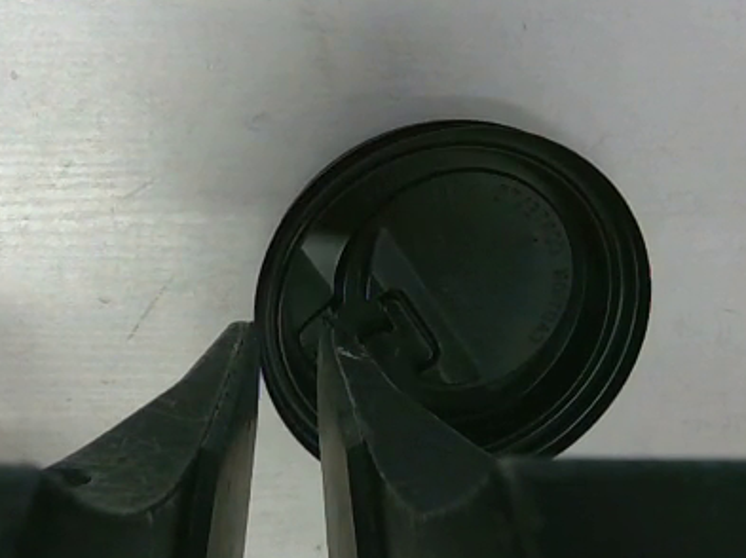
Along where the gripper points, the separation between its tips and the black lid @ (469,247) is 2 cm.
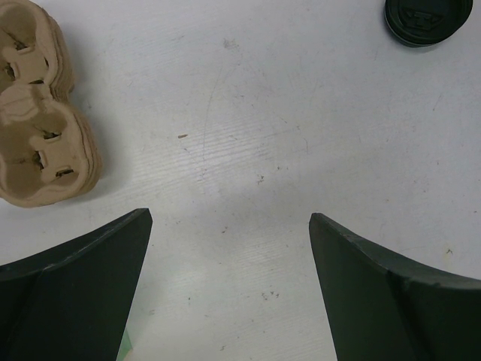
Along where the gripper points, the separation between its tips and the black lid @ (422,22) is 29 cm.
